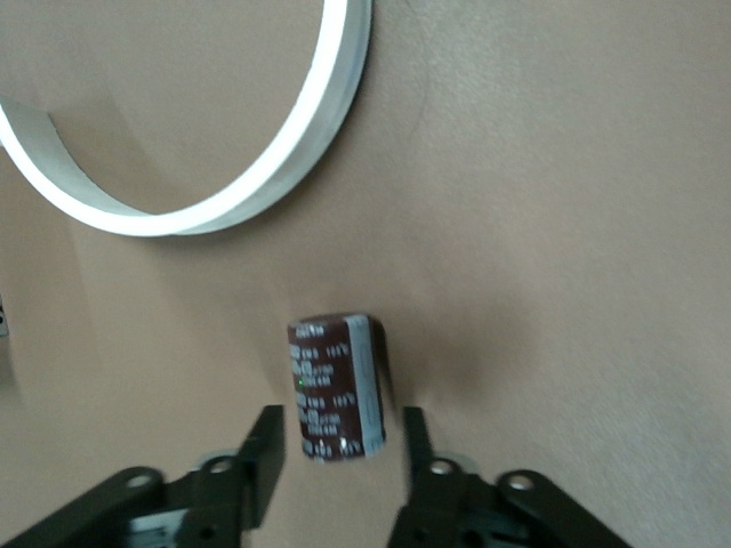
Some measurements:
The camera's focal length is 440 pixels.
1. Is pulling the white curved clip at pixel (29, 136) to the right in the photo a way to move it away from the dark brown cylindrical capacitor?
no
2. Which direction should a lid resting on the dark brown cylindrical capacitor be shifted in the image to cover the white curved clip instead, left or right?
left
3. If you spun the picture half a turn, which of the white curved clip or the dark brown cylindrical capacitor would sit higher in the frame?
the dark brown cylindrical capacitor
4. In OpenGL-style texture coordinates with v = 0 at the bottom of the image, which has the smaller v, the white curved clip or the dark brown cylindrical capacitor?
the dark brown cylindrical capacitor
